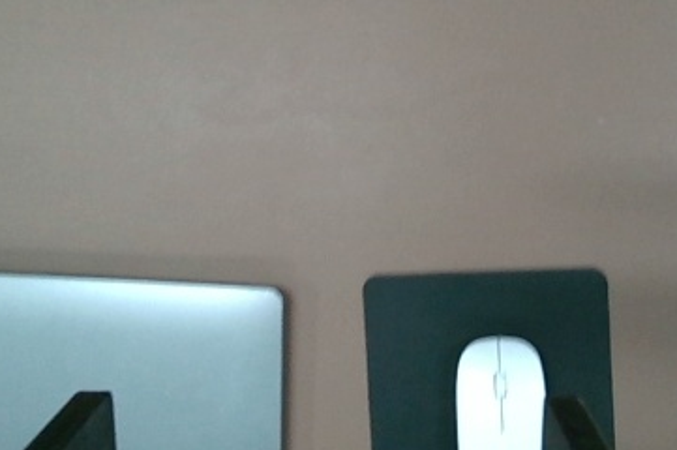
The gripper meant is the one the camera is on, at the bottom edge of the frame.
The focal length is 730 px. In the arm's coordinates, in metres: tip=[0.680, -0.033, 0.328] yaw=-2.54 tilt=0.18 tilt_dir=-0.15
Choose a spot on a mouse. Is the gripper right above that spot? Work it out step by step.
Mouse: pixel (499, 375)
Where the gripper would land: (424, 262)
Offset right in the image ≈ 0.048 m
Offset up in the image ≈ -0.071 m
Image right, in the arm's axes = (cos(yaw), sin(yaw)) = (cos(-2.54), sin(-2.54)) = (-0.824, -0.566)
Image up, in the arm's axes = (-sin(yaw), cos(yaw)) = (0.566, -0.824)
Move = offset right * image right + offset up * image up = 0.048 * (-0.824, -0.566) + (-0.071) * (0.566, -0.824) = (-0.080, 0.031) m
Target = tip + move = (0.680, -0.033) + (-0.080, 0.031) = (0.600, -0.002) m
Length of the move = sqrt((-0.080)^2 + 0.031^2) = 0.086 m
Lined up (within 0.02 m)? 0.086 >= 0.02, so no
